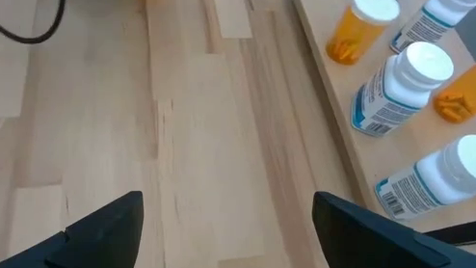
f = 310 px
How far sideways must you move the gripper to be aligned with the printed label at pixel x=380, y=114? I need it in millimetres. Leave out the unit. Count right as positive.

+149

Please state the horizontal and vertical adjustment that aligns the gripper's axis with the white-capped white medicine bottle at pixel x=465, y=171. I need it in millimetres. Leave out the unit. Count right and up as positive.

+164, -31

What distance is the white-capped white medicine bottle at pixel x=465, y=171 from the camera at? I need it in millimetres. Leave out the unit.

206

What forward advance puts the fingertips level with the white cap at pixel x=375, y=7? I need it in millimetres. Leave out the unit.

225

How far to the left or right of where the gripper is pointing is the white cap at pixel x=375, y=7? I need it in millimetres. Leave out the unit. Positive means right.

+151

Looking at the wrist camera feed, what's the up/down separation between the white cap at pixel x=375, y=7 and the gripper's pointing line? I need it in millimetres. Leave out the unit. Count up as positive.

+77

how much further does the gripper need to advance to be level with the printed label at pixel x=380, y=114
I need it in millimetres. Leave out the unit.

179

